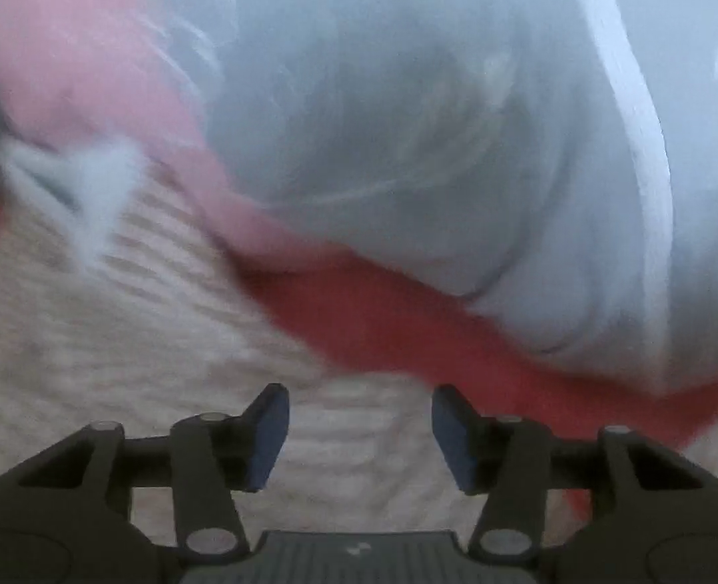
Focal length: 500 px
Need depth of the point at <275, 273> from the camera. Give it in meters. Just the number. 0.248
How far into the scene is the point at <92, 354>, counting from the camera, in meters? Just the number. 0.205
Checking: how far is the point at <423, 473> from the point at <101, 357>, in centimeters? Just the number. 15.0
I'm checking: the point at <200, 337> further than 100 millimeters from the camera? Yes
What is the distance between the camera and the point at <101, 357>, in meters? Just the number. 0.204
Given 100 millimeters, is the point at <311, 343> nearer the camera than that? No
